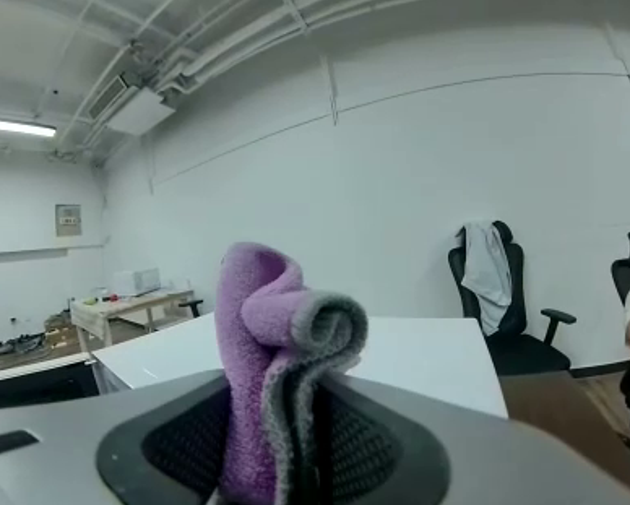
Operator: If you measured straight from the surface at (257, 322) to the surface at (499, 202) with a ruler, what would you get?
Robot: 1.9 metres.
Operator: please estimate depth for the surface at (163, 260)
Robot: 2.8 metres.
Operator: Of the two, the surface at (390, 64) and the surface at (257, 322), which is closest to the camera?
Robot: The surface at (257, 322).
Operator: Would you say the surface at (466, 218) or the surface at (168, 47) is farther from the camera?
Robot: The surface at (168, 47).
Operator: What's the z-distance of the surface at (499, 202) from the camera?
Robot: 1.4 metres.
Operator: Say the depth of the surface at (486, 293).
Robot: 1.3 metres.
